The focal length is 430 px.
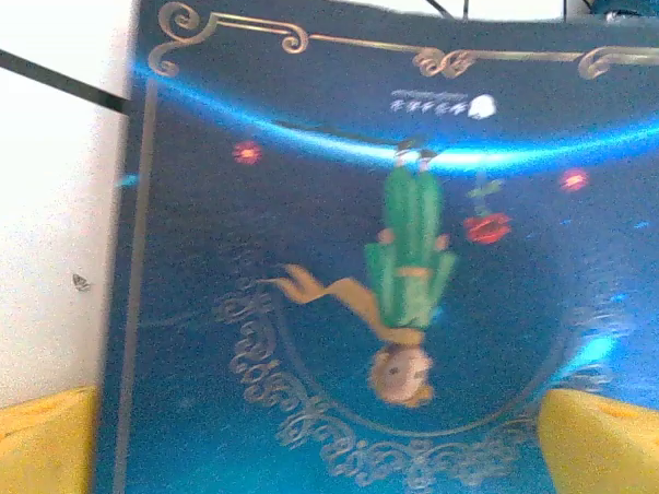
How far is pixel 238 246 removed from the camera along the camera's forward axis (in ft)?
0.340

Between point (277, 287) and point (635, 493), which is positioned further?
point (277, 287)

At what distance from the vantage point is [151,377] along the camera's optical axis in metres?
0.094

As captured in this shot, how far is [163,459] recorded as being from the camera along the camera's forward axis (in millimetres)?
93

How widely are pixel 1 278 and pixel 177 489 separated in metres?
0.058

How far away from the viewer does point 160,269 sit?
9.8cm

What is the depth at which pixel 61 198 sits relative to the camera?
0.095 metres

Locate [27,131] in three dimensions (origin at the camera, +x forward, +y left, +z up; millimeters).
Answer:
(92, 66, 25)

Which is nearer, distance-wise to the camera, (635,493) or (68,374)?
(635,493)

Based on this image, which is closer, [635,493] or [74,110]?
[635,493]

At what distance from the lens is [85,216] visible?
98mm

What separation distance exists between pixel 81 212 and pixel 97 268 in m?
0.013

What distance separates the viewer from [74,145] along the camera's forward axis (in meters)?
0.098

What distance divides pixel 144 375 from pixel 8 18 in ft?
0.273

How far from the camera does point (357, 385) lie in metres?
0.104

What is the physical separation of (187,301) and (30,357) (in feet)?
0.111

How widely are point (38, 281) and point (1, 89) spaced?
1.64 inches

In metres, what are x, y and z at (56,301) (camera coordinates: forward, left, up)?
(0.093, 0.060, -0.012)

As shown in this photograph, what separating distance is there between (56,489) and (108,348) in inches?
1.12

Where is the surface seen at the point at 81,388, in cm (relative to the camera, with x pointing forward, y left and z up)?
(8.9, 5.2, -3.0)

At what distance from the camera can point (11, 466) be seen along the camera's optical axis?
0.207 feet
